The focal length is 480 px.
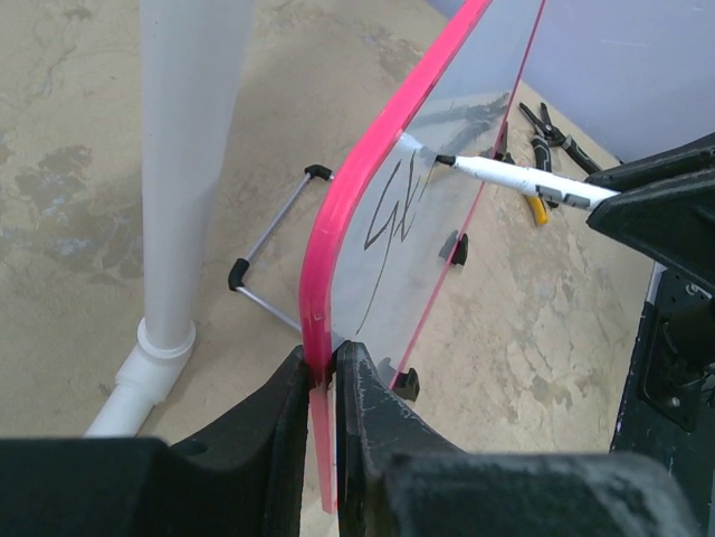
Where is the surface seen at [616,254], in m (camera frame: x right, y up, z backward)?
(0.314, 0.017, -0.579)

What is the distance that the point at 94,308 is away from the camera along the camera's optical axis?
32.7cm

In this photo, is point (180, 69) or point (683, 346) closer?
point (180, 69)

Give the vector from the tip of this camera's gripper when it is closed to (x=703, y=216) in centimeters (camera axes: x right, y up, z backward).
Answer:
(13.7, 4.5, -2.9)

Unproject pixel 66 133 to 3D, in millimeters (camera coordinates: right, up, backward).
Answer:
(-230, 106, -376)

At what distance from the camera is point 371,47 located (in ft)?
1.895

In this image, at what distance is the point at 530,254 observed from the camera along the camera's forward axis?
1.704 ft

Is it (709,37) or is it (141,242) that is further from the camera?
(709,37)

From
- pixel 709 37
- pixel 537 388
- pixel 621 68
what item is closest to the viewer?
pixel 537 388

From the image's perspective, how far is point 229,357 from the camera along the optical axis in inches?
13.61

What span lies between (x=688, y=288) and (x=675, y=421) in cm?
18.4

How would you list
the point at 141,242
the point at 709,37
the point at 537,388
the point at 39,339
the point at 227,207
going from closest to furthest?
the point at 39,339
the point at 141,242
the point at 227,207
the point at 537,388
the point at 709,37

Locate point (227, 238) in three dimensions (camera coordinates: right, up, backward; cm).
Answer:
(-10.5, 2.4, -38.8)

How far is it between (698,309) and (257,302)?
0.468 meters

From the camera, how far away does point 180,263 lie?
0.202 m

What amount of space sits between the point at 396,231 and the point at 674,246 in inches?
4.54

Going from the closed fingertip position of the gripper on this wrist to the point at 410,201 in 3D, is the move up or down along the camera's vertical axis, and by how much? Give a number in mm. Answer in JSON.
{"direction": "up", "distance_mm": 48}

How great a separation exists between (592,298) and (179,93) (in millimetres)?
512

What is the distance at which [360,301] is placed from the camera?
5.65 inches

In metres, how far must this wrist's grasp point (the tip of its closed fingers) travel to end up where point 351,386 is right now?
0.044

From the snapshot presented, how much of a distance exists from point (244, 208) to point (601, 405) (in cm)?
38.5

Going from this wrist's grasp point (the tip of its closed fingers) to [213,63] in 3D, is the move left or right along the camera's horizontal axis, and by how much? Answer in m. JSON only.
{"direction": "left", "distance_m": 0.028}

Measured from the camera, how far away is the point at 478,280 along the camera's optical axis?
474 mm

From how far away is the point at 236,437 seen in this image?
0.075 metres

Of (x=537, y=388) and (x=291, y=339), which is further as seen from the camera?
(x=537, y=388)

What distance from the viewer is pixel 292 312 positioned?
1.249 feet
